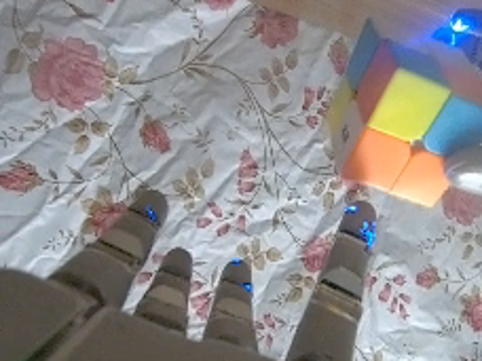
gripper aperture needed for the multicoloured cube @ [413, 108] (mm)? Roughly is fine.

It measures about 56 mm.

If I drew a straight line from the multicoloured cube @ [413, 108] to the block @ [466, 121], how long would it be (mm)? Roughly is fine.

I get 22 mm.

